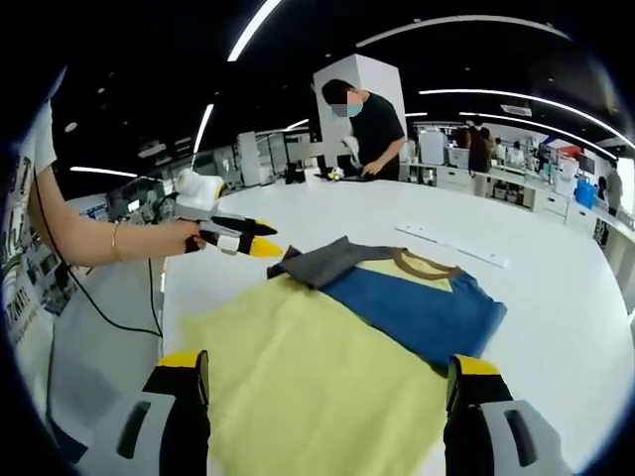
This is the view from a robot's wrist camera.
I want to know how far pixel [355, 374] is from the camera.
About 19.2cm from the camera.
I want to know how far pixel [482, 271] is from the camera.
About 31.4cm from the camera.
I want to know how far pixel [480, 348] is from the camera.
About 17.9cm from the camera.
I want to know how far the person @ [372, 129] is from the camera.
About 109.9cm from the camera.
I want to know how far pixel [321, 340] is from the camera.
About 24.3cm from the camera.
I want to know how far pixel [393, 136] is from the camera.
About 108.2cm from the camera.
